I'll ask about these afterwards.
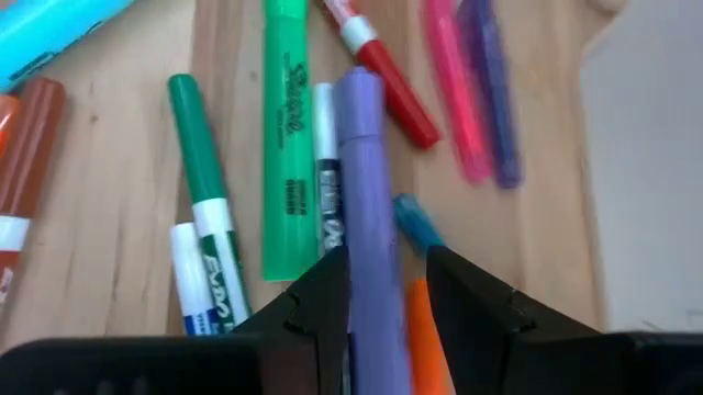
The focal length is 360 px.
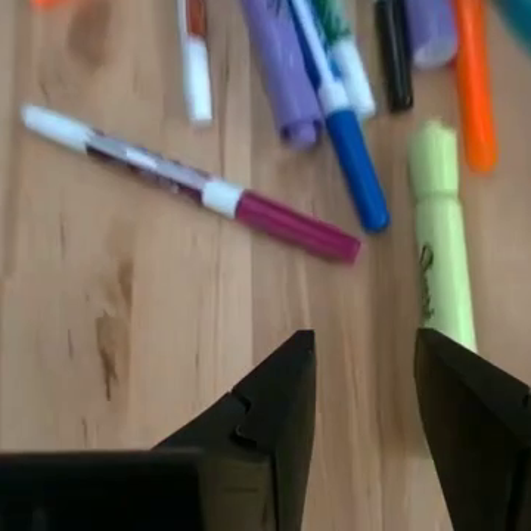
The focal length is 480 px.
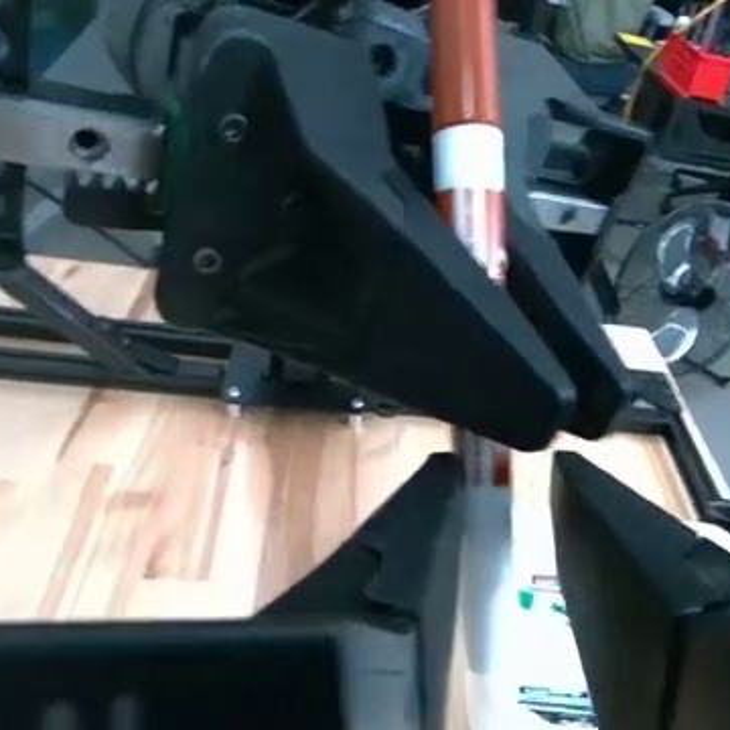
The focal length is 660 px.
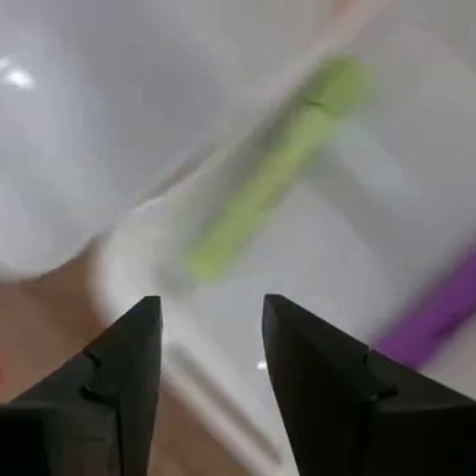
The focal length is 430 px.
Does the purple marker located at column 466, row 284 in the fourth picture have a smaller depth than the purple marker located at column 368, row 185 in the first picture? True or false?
False
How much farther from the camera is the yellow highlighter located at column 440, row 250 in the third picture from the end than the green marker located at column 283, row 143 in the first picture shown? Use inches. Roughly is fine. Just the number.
2
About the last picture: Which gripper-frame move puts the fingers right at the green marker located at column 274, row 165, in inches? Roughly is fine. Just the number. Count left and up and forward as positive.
(-1, +1, +4)
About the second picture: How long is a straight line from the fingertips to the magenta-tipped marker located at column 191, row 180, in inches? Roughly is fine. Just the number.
4
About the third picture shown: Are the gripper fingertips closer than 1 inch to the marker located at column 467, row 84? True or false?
False
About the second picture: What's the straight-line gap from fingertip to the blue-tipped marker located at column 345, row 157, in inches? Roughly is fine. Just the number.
4
